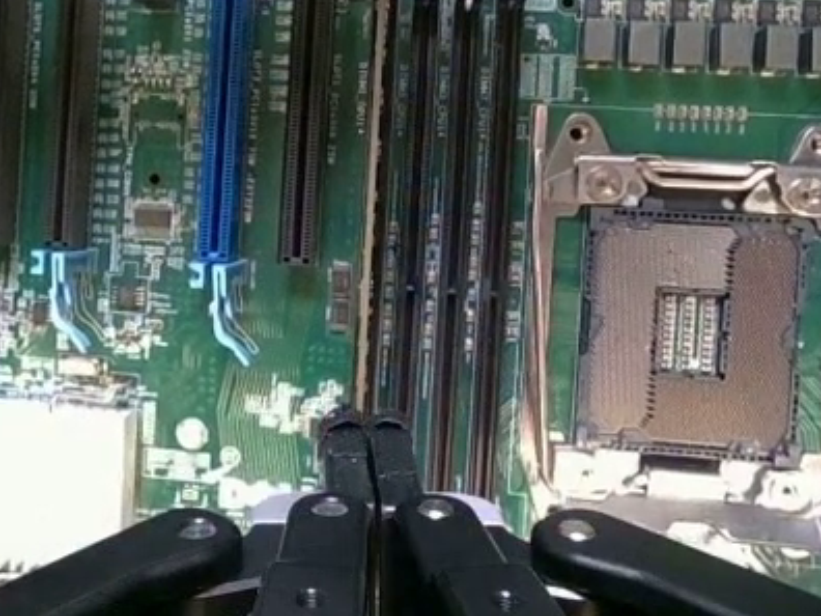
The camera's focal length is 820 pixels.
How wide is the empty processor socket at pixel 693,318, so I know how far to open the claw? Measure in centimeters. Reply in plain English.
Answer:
About 4.8 cm.
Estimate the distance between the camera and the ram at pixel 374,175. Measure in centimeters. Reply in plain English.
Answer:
Somewhere near 20.2 cm.
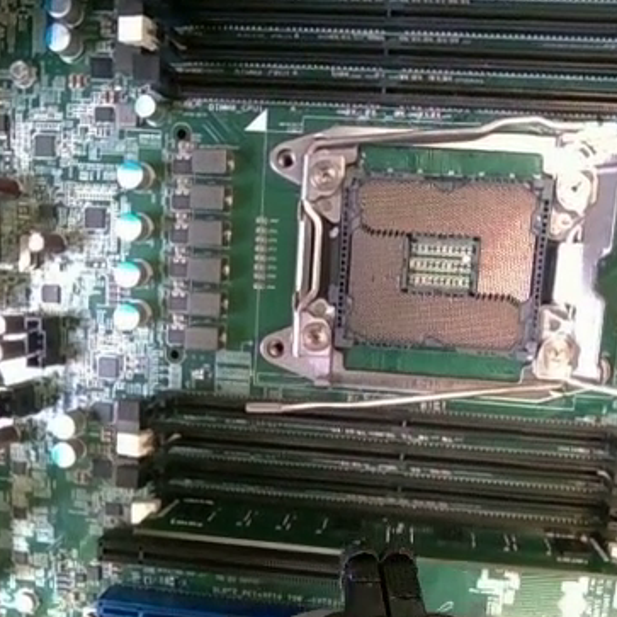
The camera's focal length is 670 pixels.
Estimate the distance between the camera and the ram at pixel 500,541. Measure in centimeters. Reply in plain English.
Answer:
Somewhere near 19.5 cm.
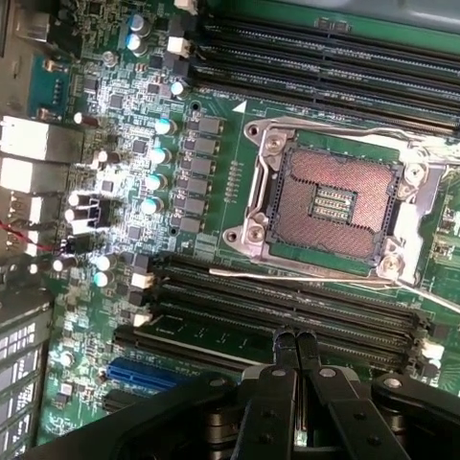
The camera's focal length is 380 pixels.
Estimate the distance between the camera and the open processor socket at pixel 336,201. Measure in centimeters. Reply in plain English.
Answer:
Somewhere near 19.0 cm.
